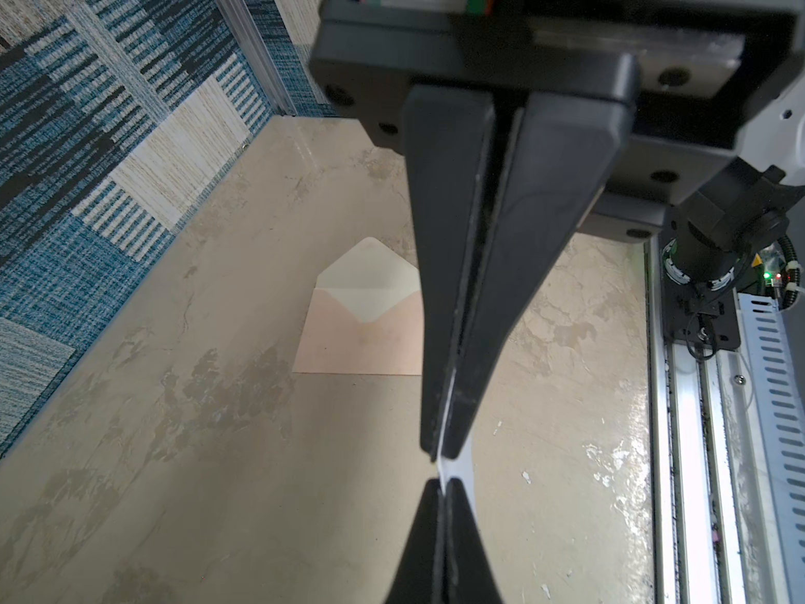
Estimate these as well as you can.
Expressed in the hand's own frame, the displacement to the letter at (454, 467) is 3 mm right, 10 mm up and 2 mm forward.
The separation between the fingertips and the envelope at (359, 338) measures 355 mm.
